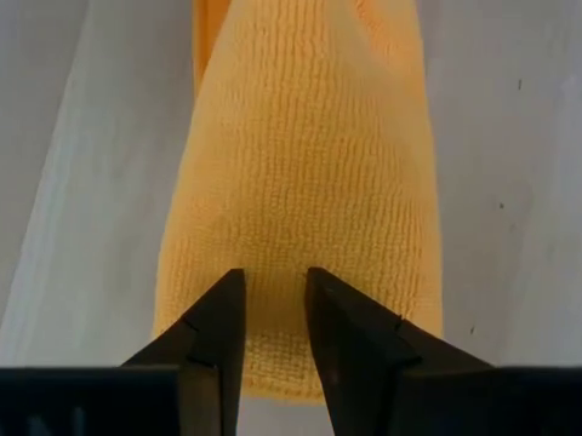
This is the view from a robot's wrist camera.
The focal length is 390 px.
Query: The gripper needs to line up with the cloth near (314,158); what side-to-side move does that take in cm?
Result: It comes to 1.6 cm to the right.
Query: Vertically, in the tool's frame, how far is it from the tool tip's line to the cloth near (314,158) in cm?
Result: Looks like 3.1 cm up.
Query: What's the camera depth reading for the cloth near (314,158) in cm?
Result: Roughly 12.9 cm.
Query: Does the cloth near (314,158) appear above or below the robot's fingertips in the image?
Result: In the image, the cloth near (314,158) is above the robot's fingertips.
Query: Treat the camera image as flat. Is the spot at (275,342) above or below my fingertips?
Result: In the camera image, the spot at (275,342) is below the fingertips.
